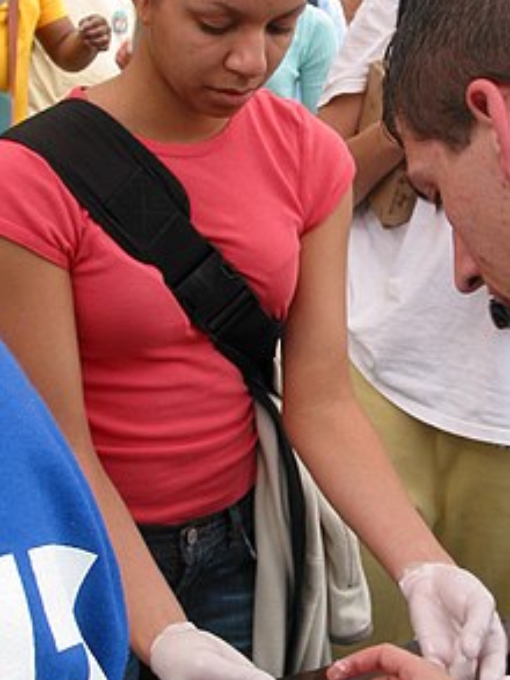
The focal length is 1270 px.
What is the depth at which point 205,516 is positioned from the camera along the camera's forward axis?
6.02 ft

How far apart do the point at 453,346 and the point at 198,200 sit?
717mm

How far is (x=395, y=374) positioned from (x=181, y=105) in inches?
30.4

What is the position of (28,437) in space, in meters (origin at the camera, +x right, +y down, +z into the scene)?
(-0.12, 0.05, 0.68)

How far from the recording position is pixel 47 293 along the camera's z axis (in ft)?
5.25

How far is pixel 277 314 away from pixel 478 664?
1.84ft

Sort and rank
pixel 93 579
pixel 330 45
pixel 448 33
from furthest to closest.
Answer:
pixel 330 45 → pixel 448 33 → pixel 93 579

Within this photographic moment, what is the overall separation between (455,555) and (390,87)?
1.21 m

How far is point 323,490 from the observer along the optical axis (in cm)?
194

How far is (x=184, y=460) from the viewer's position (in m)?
1.80

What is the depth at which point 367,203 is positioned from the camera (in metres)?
2.46

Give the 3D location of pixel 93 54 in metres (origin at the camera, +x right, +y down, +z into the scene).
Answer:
(-0.57, -1.02, 4.53)

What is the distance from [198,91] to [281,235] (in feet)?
0.77

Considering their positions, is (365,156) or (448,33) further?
(365,156)

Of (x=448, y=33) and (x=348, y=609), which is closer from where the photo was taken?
(x=448, y=33)

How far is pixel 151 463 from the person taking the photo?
5.82 ft

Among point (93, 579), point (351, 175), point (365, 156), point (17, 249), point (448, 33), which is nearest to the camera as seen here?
point (93, 579)

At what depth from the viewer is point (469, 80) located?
4.01 feet

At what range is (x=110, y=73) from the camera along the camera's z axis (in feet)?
17.3

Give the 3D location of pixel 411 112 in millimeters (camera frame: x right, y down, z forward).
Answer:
(165, -239, 1323)

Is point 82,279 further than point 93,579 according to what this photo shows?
Yes

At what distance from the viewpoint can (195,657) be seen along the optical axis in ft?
5.09

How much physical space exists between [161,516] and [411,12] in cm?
80
